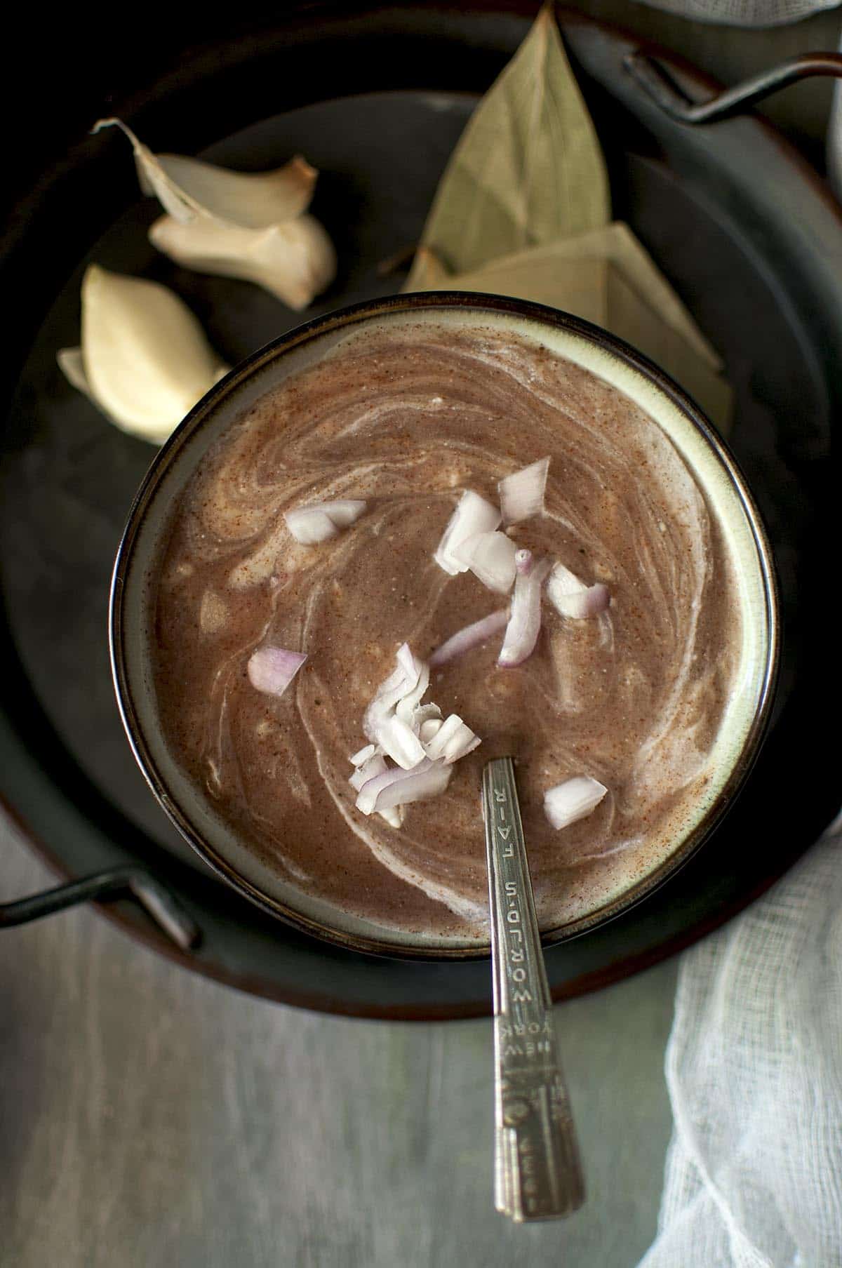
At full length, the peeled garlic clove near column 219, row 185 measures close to 0.052 m.
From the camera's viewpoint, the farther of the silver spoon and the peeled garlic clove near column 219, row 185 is the peeled garlic clove.
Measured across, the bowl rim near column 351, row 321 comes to 0.127 m.
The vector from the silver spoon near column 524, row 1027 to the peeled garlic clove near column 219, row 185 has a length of 0.199 m.
